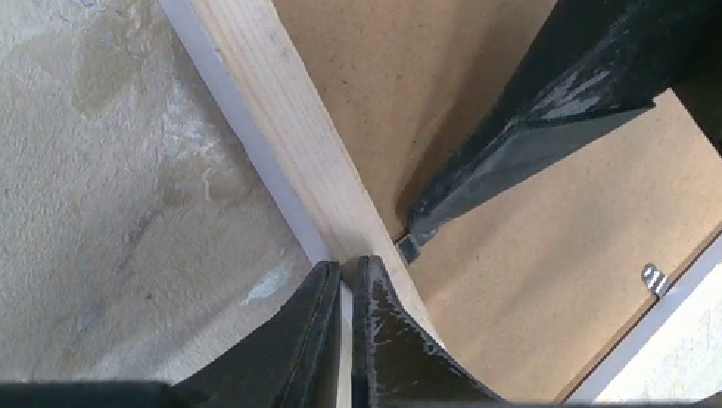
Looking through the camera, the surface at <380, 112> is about 15.4 cm away.
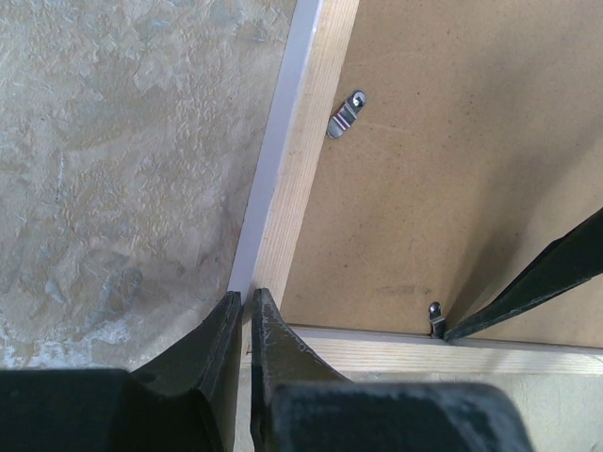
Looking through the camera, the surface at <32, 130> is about 12.2 cm away.
